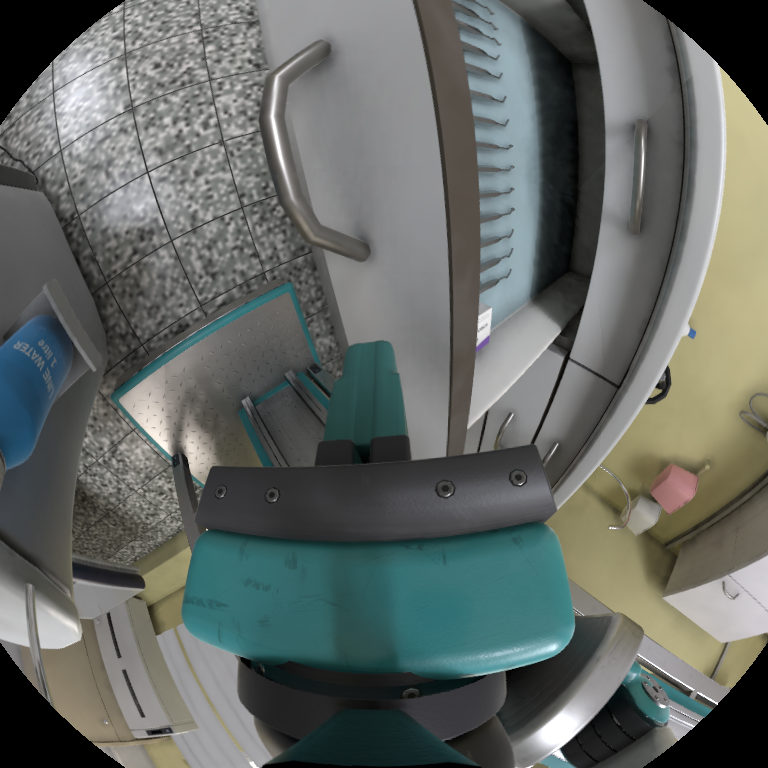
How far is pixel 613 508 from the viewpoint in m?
0.912

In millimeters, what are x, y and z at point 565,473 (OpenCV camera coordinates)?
(332, 164, 417)

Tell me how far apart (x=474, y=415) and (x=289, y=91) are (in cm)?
27.5

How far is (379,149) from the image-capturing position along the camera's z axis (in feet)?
0.264

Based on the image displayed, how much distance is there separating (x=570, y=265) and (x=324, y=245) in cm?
52.7

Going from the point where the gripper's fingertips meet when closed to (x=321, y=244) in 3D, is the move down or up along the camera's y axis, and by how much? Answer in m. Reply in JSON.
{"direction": "up", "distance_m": 0.056}

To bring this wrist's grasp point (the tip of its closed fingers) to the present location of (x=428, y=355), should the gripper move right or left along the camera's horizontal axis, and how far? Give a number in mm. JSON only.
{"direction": "right", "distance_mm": 26}

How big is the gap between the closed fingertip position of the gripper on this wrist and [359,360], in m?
0.024

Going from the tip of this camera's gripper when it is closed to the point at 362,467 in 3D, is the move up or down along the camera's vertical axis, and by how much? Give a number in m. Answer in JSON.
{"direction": "down", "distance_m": 0.026}

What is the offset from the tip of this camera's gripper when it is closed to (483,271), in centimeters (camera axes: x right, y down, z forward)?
(9.9, -10.2, 10.9)

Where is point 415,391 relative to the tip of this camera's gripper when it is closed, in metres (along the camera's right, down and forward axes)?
(0.023, 0.009, 0.038)

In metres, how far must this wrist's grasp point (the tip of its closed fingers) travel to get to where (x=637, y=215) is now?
0.259

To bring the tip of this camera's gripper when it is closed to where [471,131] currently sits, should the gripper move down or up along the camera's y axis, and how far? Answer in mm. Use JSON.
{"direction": "up", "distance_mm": 81}

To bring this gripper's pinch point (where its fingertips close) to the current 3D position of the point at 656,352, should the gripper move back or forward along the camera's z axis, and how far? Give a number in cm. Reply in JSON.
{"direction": "forward", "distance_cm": 5.1}

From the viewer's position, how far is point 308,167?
0.120 metres

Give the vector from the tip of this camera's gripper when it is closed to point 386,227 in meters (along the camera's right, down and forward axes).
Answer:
(0.005, -0.062, -0.025)

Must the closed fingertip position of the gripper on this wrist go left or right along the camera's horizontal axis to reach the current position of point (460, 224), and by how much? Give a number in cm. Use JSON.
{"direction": "right", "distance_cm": 3.1}

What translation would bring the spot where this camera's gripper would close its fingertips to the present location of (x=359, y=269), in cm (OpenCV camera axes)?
(-0.9, -5.7, 1.1)

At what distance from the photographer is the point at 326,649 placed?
0.117 feet

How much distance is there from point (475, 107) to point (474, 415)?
27.4 centimetres
